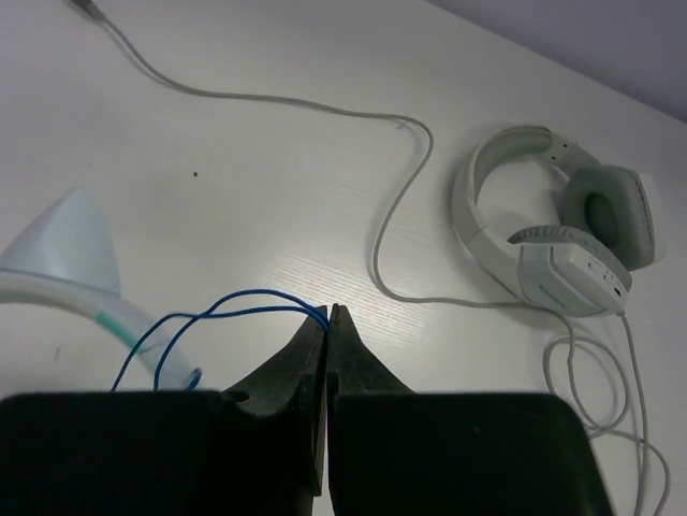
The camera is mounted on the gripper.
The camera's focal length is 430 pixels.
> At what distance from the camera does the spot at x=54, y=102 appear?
14.7 inches
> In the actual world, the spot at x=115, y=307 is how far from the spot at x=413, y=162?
13.8 inches
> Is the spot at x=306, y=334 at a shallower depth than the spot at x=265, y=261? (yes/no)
yes
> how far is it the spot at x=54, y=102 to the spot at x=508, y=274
17.4 inches
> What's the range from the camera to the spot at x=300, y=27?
18.1 inches
